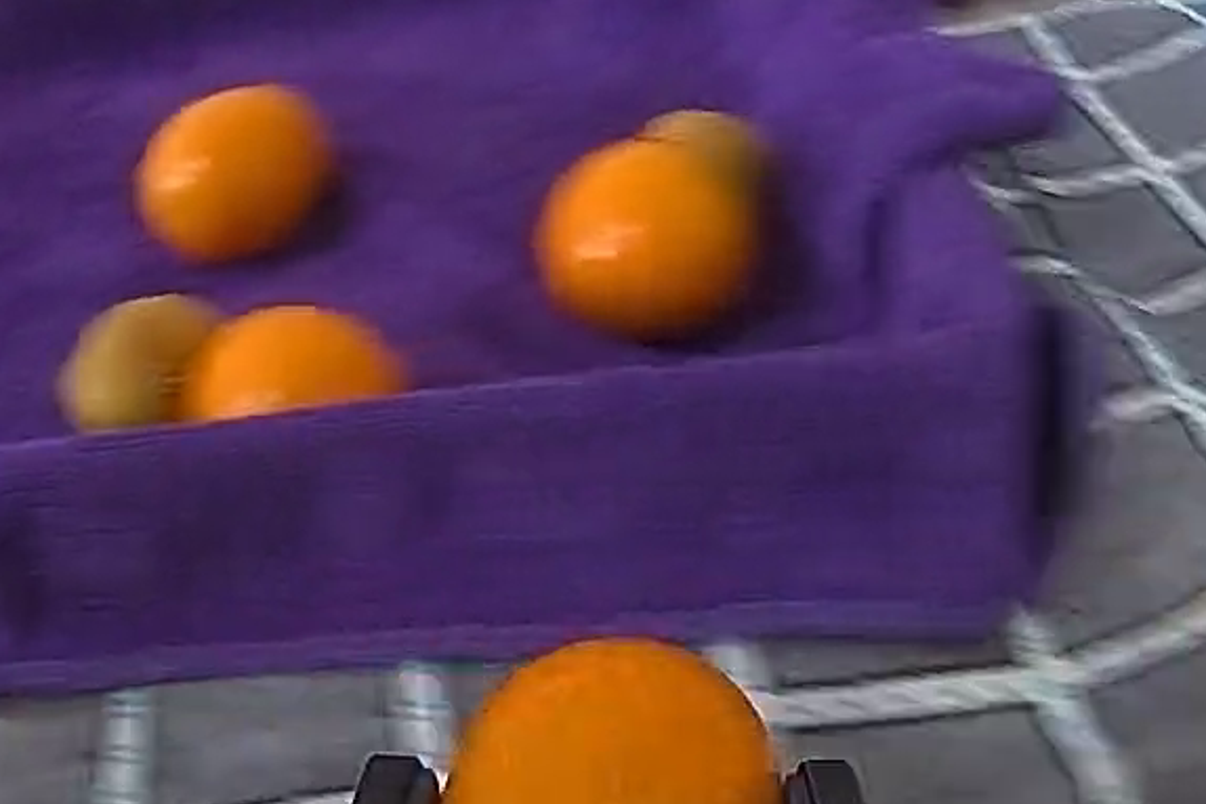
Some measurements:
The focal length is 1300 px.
If objects were handed over in order from the top of the image to the bottom, which of the round orange at 612,796 or the egg-shaped orange fruit at 648,246 would be handed over first?
A. the round orange
B. the egg-shaped orange fruit
-> B
If the rule is 'grab the egg-shaped orange fruit at 648,246 unless it is closer to the camera than the round orange at 612,796', should the egg-shaped orange fruit at 648,246 be grabbed?
A. yes
B. no
-> A
Flicking between left and right images of a stereo camera here, which would appear to jump more: the round orange at 612,796 or the egg-shaped orange fruit at 648,246?
A. the round orange
B. the egg-shaped orange fruit
-> A
